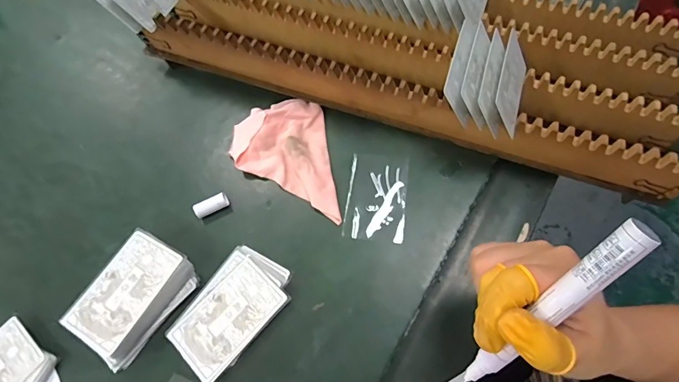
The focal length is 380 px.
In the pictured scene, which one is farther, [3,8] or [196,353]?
[3,8]

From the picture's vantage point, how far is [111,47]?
479 millimetres

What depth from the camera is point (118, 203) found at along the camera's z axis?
15.82 inches

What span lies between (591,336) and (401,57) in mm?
290

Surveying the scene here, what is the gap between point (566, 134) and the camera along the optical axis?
12.30 inches

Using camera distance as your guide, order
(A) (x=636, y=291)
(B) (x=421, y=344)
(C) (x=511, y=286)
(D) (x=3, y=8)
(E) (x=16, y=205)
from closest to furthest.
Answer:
1. (C) (x=511, y=286)
2. (B) (x=421, y=344)
3. (E) (x=16, y=205)
4. (D) (x=3, y=8)
5. (A) (x=636, y=291)

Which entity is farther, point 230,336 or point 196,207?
point 196,207

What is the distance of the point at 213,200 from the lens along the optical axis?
0.382 metres

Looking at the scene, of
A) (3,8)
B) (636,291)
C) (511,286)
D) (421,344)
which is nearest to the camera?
(511,286)

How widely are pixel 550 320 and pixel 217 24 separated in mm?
448

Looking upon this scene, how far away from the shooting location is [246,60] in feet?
1.310

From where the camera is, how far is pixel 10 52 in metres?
0.508

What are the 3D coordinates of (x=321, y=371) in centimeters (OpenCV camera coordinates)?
(-1.2, 14.3, 31.6)

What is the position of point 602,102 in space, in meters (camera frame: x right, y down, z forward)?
(0.243, -0.081, 0.323)

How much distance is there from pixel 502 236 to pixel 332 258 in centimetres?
16.0

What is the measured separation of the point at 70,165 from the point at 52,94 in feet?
0.335

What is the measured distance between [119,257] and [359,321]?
212 millimetres

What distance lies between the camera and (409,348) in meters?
0.324

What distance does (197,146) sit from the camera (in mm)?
418

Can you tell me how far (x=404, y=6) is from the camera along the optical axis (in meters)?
0.362

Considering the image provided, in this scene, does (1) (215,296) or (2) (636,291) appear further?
(2) (636,291)

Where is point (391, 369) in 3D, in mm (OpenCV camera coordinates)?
(45, 145, 320)

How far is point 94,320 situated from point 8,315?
0.096 m
